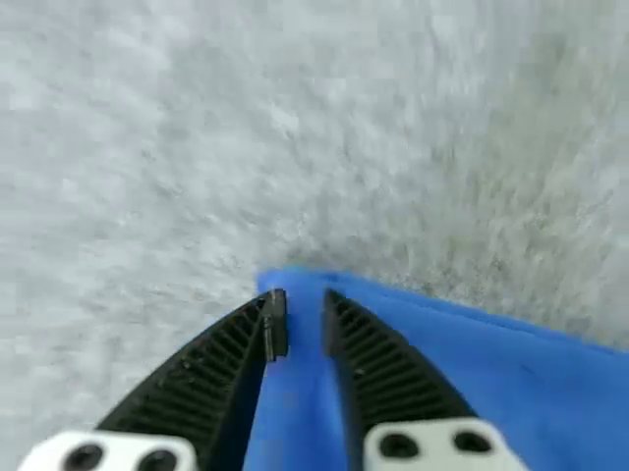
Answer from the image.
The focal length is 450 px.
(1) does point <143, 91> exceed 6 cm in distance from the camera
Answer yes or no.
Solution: Yes
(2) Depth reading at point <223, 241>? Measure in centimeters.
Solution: About 14.9 cm
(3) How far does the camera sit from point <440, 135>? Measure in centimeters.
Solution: About 15.0 cm
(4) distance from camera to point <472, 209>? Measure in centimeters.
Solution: About 15.5 cm
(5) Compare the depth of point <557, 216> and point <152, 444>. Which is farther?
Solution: Point <557, 216>
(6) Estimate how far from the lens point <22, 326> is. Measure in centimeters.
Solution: About 14.8 cm
